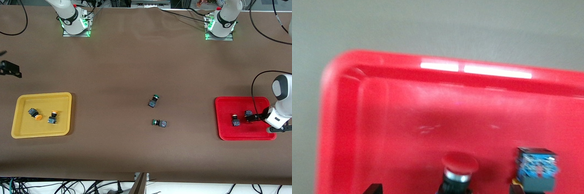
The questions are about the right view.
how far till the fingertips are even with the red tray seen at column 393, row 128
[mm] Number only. 74
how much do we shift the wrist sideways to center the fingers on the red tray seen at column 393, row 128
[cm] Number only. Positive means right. -6.4
